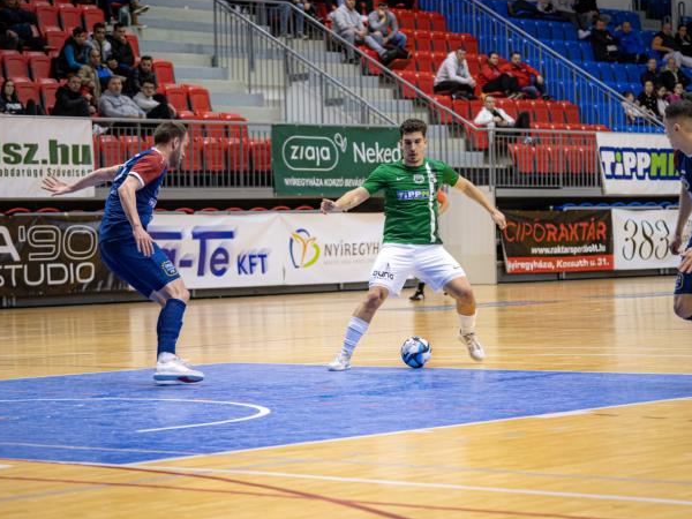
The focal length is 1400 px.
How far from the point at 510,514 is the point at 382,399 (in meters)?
4.19

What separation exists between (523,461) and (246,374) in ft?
17.3

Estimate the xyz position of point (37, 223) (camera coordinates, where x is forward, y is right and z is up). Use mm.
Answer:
(23441, -5148, 606)

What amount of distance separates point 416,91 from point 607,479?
23.5 meters

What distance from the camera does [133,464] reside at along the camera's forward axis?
6.99 meters

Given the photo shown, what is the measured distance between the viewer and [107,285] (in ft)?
80.3

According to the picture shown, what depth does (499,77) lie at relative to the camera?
105 ft

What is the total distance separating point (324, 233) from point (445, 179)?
14.3 meters

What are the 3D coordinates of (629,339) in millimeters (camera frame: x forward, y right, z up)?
(14466, 2928, -829)

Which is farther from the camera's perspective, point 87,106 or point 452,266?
point 87,106

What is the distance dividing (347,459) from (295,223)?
1930 centimetres

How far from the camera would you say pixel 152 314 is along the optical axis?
2113cm

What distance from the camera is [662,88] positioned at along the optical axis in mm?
34319

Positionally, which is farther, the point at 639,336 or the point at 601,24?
the point at 601,24

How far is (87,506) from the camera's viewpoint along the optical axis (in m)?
5.84

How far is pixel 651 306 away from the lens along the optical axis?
790 inches

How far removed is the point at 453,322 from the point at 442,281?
18.7 ft

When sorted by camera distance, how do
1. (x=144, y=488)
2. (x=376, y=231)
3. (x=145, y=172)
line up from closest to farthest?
(x=144, y=488) → (x=145, y=172) → (x=376, y=231)

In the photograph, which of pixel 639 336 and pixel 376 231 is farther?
pixel 376 231

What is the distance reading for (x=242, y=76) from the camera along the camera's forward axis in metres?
28.9

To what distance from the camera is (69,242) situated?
2384cm

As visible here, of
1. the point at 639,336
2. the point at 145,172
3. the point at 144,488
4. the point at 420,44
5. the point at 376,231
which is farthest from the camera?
the point at 420,44

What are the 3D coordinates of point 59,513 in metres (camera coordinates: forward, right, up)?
(5.72, -1.17, -1.03)
